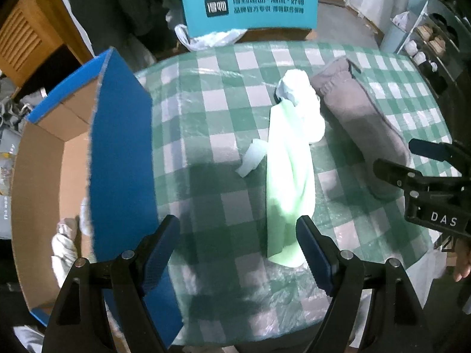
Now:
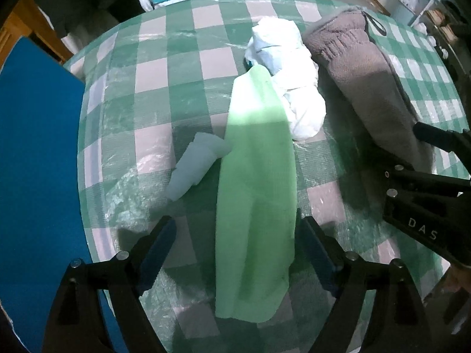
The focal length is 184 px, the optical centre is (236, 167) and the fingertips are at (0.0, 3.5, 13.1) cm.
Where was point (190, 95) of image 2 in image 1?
[244, 116]
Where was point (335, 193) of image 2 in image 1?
[335, 177]
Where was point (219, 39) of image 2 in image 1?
[256, 78]
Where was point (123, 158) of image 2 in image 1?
[202, 152]
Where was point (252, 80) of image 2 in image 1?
[283, 110]
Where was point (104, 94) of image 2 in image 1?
[180, 109]
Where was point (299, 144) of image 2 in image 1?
[311, 147]
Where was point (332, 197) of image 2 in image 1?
[333, 179]
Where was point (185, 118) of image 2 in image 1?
[242, 130]
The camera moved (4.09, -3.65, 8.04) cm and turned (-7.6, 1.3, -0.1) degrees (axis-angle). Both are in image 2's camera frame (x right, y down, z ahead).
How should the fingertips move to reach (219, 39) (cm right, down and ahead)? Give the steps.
In image 1: (256, 78)
Lens distortion: too large to triangulate
Estimated depth ≈ 14.2 cm
Right of the camera ≈ -1.7 cm
Down from the camera ≈ -12.2 cm
From the fingertips = (right, down, depth) - fingertips = (-1.7, -12.2, 14.2) - (0.0, 3.5, 13.1) = (-1.7, -15.7, 1.1) cm
Is that point where the fingertips would close? no
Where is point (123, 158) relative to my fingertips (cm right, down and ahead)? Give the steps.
In image 1: (202, 152)
Lens distortion: too large to triangulate
Estimated depth ≈ 11.7 cm
Right of the camera ≈ -8.4 cm
Down from the camera ≈ -0.7 cm
From the fingertips = (right, down, depth) - fingertips = (-8.4, -0.7, 11.7) - (0.0, 3.5, 13.1) = (-8.4, -4.2, -1.4) cm
Is that point where the fingertips would close? no
